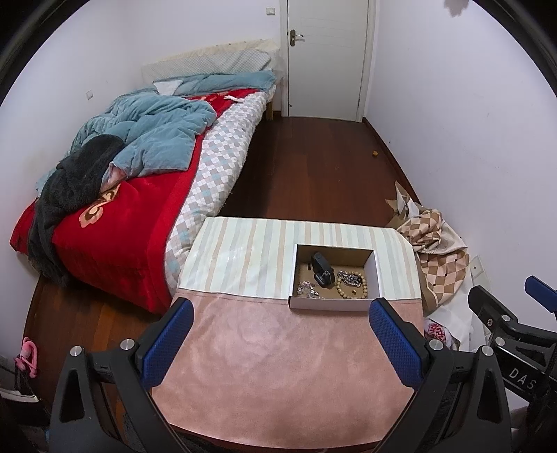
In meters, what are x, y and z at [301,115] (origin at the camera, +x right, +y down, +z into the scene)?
(0.242, -1.365, 2.130)

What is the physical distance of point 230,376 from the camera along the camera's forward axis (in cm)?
33.6

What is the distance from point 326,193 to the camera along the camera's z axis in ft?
4.299

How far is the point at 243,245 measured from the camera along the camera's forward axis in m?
0.526

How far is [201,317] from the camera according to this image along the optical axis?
40.9cm

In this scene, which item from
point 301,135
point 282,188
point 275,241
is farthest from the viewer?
point 301,135

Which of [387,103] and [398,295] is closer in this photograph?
[398,295]

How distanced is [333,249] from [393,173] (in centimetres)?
140.8

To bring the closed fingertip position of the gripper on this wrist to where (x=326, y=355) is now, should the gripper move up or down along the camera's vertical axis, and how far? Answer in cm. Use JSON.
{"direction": "down", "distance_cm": 19.6}

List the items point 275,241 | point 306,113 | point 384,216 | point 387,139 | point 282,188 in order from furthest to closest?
point 306,113 > point 387,139 > point 282,188 > point 384,216 > point 275,241

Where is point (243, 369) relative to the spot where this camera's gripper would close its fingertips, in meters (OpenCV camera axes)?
(-0.070, 0.218, 0.216)

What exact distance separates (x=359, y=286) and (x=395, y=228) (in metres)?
0.586

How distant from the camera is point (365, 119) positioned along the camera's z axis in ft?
6.646

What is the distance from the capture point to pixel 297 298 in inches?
14.79

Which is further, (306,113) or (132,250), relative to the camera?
(306,113)

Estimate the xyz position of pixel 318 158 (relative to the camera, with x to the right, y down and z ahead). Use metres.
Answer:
(0.293, -0.603, 1.564)

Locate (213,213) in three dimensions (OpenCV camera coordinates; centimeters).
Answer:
(-20.6, -7.3, 64.0)

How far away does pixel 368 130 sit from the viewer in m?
1.976

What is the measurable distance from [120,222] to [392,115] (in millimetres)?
1930

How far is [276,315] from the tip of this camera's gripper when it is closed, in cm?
31.4

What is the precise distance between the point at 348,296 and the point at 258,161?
52.82 inches

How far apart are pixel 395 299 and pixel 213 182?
2.083 feet

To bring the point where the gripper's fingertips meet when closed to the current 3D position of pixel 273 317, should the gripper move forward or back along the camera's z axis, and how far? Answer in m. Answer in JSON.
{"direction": "forward", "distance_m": 0.284}

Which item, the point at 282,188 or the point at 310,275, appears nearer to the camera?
the point at 310,275

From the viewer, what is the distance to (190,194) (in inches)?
23.97

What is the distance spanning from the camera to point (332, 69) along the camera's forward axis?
1.640m

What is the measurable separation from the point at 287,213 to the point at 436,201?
0.888 meters
